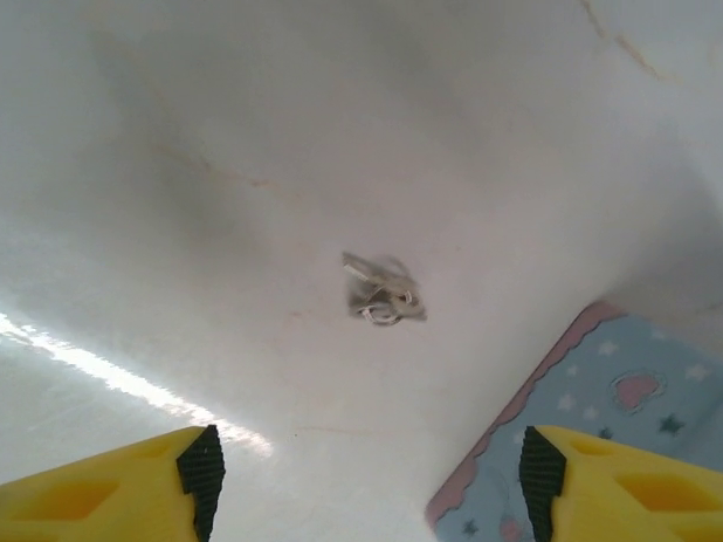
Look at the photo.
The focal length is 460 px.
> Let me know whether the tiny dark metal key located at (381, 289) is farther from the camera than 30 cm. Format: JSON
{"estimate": false}
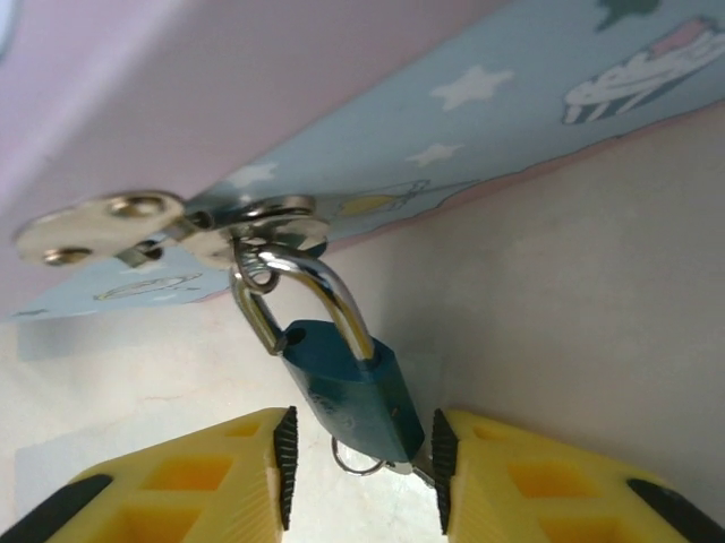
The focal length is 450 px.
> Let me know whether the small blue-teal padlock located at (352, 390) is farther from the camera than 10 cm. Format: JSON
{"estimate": false}
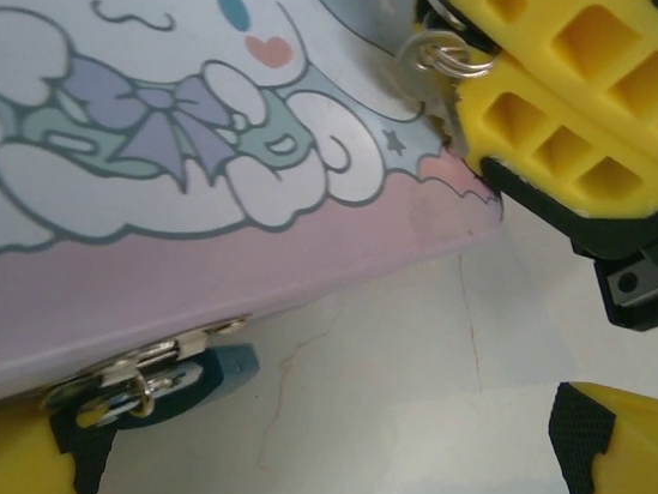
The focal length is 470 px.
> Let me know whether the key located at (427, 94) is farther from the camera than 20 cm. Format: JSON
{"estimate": false}
